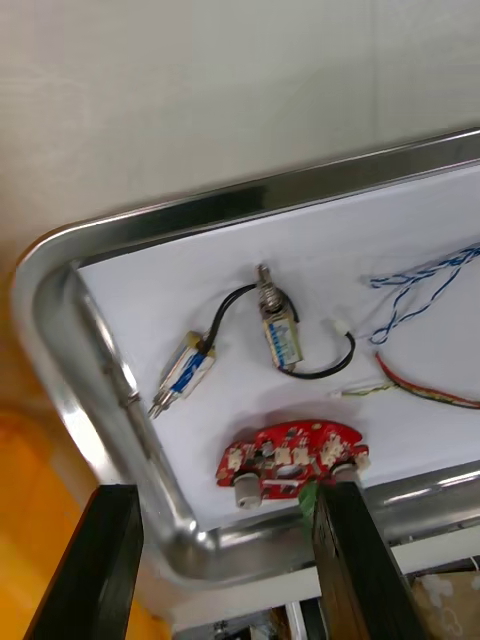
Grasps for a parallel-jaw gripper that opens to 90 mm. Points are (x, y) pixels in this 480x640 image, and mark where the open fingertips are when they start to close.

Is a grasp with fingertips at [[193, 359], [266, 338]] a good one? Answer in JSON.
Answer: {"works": false, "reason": "finger_hits_object"}

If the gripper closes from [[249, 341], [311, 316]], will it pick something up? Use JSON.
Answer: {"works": true}

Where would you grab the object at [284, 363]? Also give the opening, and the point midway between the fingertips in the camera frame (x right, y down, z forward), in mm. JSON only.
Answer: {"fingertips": [[243, 338], [316, 316]], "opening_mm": 39, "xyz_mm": [25, 9, 198]}

